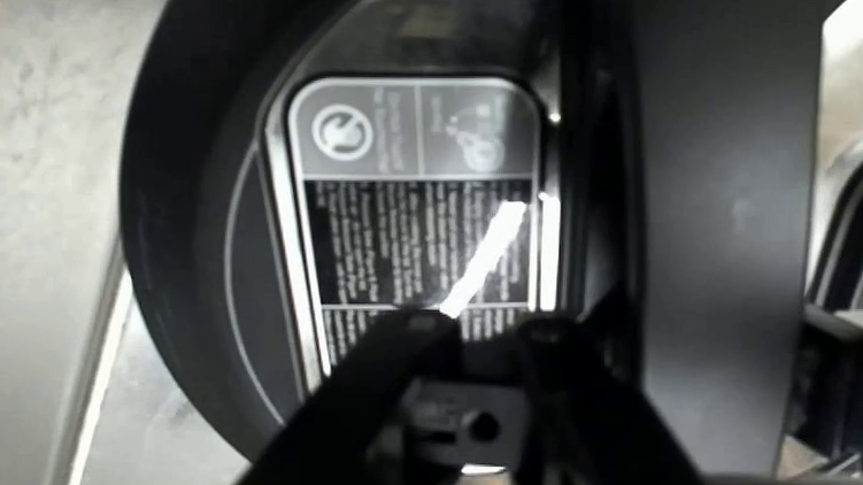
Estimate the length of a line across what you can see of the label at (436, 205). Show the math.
Actual span ≈ 4.6 cm
Endpoints: (301, 225), (537, 192)
Span in the image = √((537 − 301)² + (225 − 192)²) = 238 px
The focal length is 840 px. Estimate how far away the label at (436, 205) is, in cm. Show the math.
Depth = focal length × actual span ÷ span in the image = 840 × 4.6 ÷ 238 = 16.2 cm
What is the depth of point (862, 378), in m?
0.137
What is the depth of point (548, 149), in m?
0.159
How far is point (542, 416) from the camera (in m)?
0.098
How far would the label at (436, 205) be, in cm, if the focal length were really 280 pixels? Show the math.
Depth = focal length × actual span ÷ span in the image = 280 × 4.6 ÷ 238 = 5.4 cm
